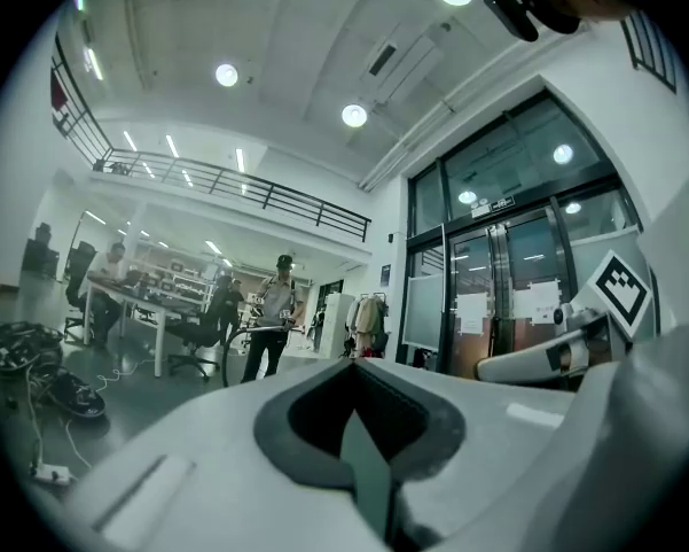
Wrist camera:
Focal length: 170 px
Question: What depth would a depth sensor at the camera report for the spot at pixel (437, 297)?
Answer: Approximately 2.36 metres.

Question: Depth to the spot at pixel (471, 281), please.
Answer: Approximately 1.89 metres.

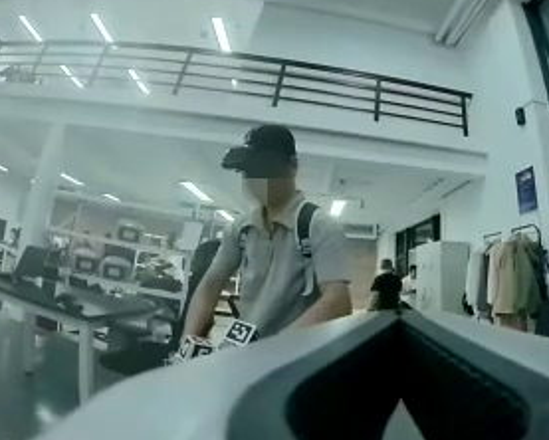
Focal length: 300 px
Question: What depth would a depth sensor at the camera report for the spot at pixel (157, 50)?
Answer: Approximately 3.65 metres.

Question: Depth to the spot at pixel (302, 127), please.
Answer: Approximately 2.94 metres.

